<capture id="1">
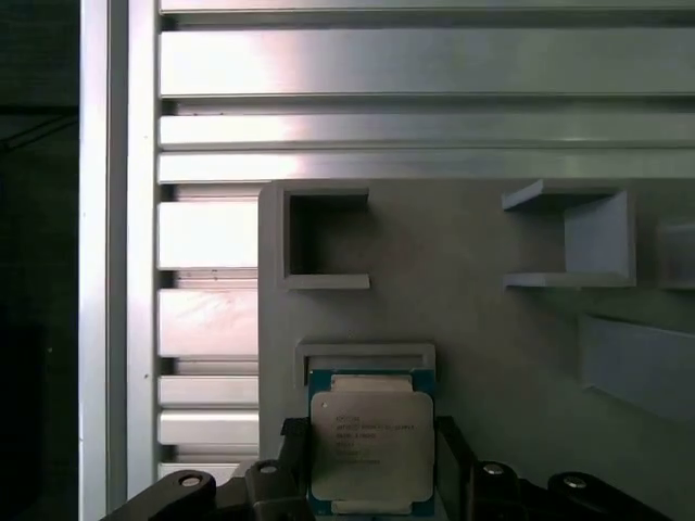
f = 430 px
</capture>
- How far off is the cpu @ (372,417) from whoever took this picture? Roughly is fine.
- 15 centimeters.
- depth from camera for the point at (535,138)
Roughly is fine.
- 20 centimeters.
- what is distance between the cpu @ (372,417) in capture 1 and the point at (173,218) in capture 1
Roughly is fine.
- 13 centimeters.
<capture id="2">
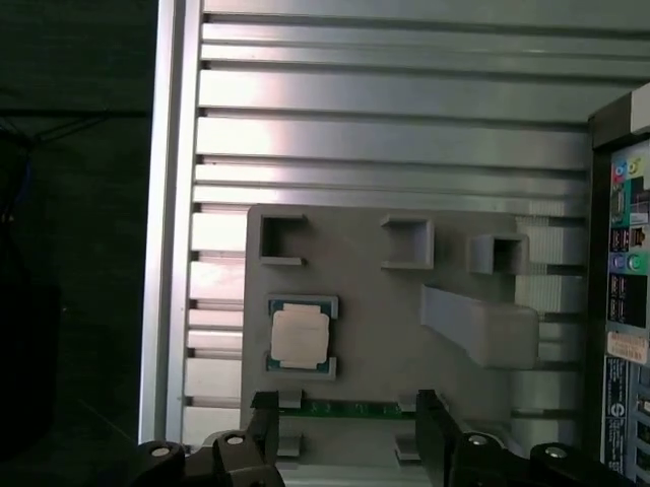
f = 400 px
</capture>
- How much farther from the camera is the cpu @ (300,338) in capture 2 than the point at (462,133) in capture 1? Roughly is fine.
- 11 centimeters.
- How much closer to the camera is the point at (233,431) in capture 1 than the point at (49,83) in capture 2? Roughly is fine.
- 101 centimeters.
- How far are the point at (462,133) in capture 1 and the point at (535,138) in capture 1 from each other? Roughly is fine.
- 3 centimeters.
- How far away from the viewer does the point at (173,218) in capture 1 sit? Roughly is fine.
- 20 centimeters.
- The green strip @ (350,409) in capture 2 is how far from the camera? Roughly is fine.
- 31 centimeters.
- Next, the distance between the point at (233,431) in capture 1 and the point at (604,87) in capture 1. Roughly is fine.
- 23 centimeters.
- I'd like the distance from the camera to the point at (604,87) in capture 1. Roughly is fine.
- 20 centimeters.
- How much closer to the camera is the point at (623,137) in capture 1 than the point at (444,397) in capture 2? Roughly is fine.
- 13 centimeters.
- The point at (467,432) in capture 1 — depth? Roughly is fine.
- 19 centimeters.
